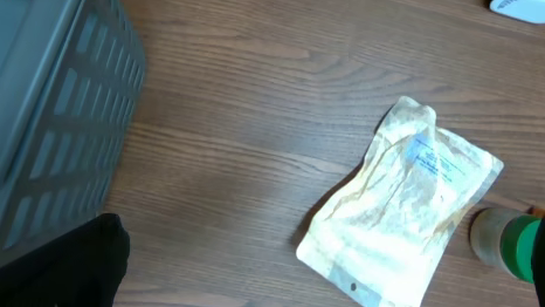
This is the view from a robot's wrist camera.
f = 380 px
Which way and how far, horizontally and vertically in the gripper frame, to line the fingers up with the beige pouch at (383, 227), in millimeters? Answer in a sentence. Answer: To center the beige pouch at (383, 227) on the tool axis, the gripper moves 77 millimeters to the right and 233 millimeters down.
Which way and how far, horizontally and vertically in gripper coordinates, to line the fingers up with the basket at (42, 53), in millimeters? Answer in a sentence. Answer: To line the gripper up with the basket at (42, 53) in its own frame, it should move 112 millimeters to the left and 21 millimeters up.
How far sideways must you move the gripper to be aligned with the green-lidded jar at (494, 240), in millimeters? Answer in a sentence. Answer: The side offset from the fingertips to the green-lidded jar at (494, 240) works out to 193 millimeters to the right.
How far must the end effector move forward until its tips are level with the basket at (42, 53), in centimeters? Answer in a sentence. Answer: Along where the gripper points, the separation between its tips and the basket at (42, 53) is 7.9 centimeters.
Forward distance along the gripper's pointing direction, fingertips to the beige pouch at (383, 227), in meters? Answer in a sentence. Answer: Along the tool axis, the beige pouch at (383, 227) sits beyond the tool tip by 0.240 meters.
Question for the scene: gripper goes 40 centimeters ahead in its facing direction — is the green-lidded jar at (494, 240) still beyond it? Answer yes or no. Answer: no
